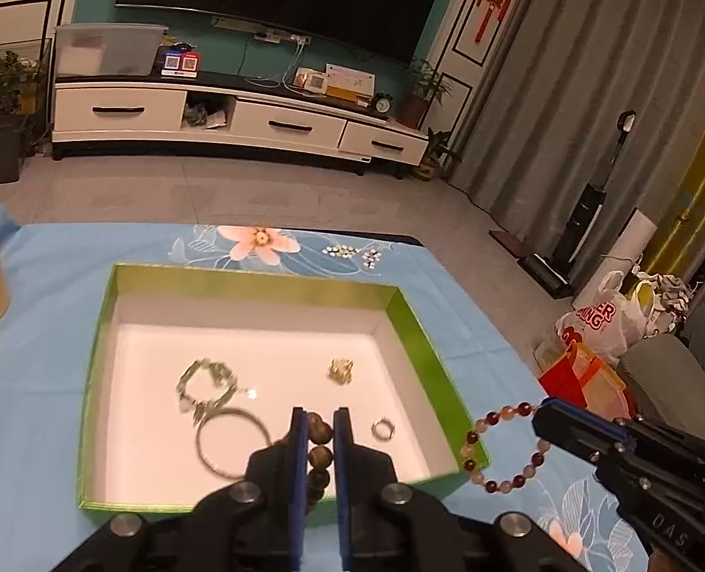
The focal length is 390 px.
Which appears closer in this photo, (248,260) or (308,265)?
(248,260)

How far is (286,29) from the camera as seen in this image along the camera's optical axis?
1643 mm

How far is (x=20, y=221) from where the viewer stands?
0.95 m

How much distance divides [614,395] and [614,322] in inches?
11.50

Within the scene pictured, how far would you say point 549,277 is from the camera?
6.389ft

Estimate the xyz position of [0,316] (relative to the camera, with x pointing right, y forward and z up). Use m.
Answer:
(-0.333, 0.251, -0.020)

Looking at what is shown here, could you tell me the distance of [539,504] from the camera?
0.32 meters

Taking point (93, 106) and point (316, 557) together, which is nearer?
point (316, 557)

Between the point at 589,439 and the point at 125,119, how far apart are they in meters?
1.80

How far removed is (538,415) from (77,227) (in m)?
0.50

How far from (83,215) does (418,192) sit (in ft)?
6.22

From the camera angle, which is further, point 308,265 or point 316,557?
point 308,265

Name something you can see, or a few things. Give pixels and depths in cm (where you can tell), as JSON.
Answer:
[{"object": "bangle", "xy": [229, 443]}, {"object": "ring", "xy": [382, 428]}, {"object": "green box", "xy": [95, 373], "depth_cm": 20.0}, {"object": "green bead bracelet", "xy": [204, 383]}, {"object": "gold charm", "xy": [341, 370], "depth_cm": 35.7}]

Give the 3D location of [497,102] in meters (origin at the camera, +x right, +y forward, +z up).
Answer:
(1.048, 2.400, 1.322)

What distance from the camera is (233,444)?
0.875ft

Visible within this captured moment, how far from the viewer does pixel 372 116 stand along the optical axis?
1.98 metres

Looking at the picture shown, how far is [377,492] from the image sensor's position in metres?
0.08

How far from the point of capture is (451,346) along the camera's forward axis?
47.3 centimetres
